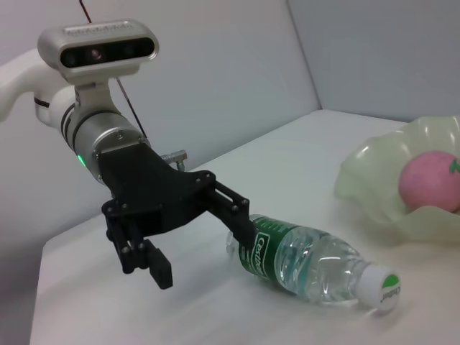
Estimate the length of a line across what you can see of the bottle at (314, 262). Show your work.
Real span: about 5.8 cm
Edge pixels: (299, 295), (329, 234)
Span in pixels = sqrt((329 - 299)^2 + (295 - 234)^2) = 68 px
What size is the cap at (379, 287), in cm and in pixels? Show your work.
Real span: about 3.1 cm
Edge pixels: (359, 280), (399, 294)
Span in pixels = sqrt((399 - 359)^2 + (294 - 280)^2) = 42 px
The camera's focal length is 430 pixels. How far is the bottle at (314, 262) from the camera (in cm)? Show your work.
Distance = focal length * real span / span in pixels = 430 * 5.8 / 68 = 36.7 cm
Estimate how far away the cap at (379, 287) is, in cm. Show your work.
Distance = focal length * real span / span in pixels = 430 * 3.1 / 42 = 31.7 cm
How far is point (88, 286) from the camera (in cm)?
57.0
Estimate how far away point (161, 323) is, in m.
0.443
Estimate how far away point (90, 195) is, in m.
0.818
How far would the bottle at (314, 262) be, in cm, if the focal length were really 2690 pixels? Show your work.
Distance = focal length * real span / span in pixels = 2690 * 5.8 / 68 = 229.4 cm
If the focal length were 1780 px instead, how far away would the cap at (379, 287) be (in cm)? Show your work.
Distance = focal length * real span / span in pixels = 1780 * 3.1 / 42 = 131.4 cm
